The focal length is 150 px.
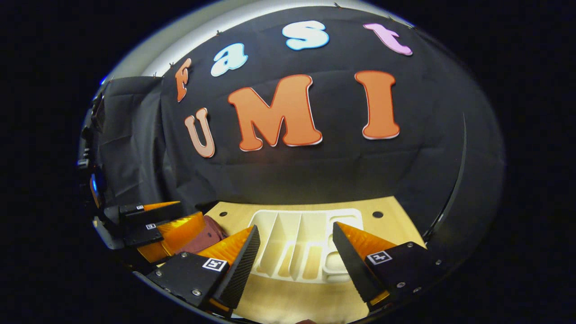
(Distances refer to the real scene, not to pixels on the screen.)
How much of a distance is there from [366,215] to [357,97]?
559mm

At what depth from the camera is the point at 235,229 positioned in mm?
616

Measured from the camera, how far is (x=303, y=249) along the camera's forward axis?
43.9 cm

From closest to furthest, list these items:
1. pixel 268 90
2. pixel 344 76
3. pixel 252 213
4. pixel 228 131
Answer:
pixel 344 76 → pixel 268 90 → pixel 228 131 → pixel 252 213

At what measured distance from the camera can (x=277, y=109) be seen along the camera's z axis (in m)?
0.50

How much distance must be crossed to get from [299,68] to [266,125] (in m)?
0.28

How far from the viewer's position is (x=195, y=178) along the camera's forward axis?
851mm

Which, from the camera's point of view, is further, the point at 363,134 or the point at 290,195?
the point at 290,195

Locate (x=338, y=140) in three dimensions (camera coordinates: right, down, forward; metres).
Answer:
(0.180, -0.102, 0.504)

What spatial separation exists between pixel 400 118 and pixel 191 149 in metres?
1.05

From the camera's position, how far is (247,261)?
3.49 inches

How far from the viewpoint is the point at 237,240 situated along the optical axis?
10.8 cm

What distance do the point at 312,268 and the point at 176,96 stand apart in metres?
1.20

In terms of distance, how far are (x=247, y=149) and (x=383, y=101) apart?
1.939 feet

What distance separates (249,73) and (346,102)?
403 millimetres

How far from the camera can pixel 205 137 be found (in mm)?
650

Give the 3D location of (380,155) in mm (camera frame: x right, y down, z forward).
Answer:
(361, -42, 493)

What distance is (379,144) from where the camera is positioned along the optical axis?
471mm

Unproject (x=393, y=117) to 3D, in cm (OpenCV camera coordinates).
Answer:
(38.2, -20.0, 40.2)

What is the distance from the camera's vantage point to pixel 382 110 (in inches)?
15.80

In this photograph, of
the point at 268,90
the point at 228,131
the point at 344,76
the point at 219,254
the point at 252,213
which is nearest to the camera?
the point at 219,254
